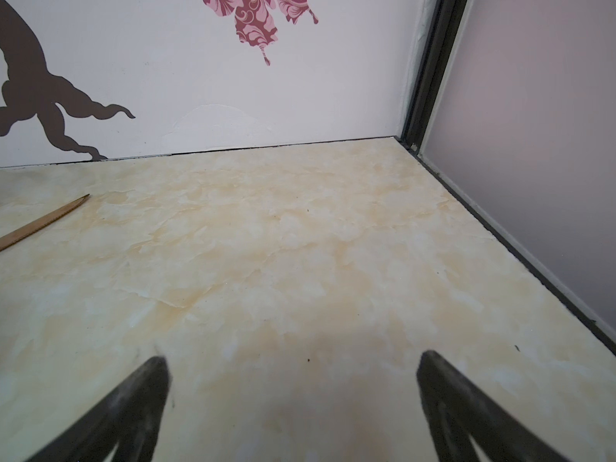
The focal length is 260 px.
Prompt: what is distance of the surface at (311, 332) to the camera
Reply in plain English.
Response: The surface at (311, 332) lies at roughly 207 mm from the camera.

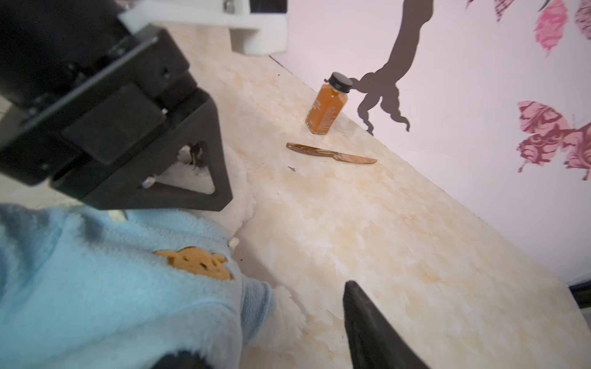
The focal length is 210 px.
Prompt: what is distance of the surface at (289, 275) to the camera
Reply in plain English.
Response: The surface at (289, 275) lies at roughly 224 mm from the camera.

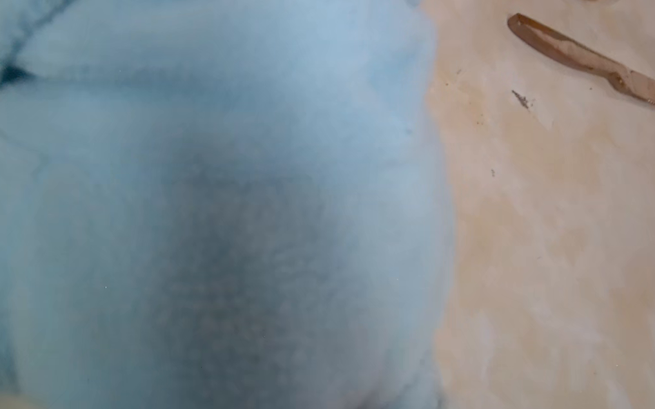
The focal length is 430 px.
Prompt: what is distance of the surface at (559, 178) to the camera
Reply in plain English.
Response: The surface at (559, 178) lies at roughly 286 mm from the camera.

